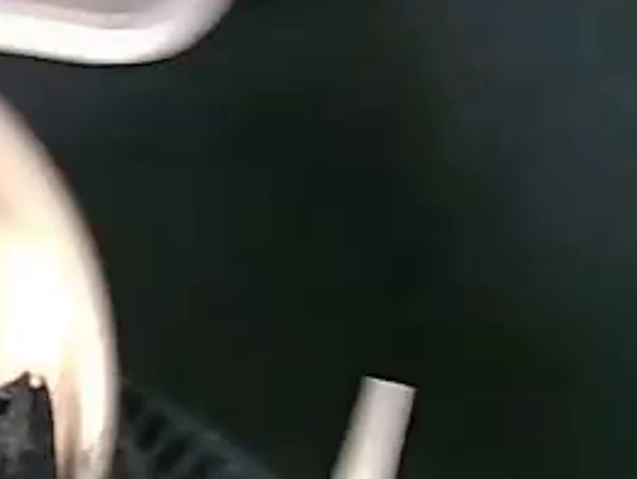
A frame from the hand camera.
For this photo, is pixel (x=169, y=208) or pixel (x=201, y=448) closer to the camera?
pixel (x=201, y=448)
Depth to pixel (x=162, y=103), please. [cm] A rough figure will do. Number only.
20
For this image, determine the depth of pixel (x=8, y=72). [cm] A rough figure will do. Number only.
20
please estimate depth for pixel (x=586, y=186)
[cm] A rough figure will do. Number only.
20
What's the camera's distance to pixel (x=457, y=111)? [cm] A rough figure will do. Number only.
20
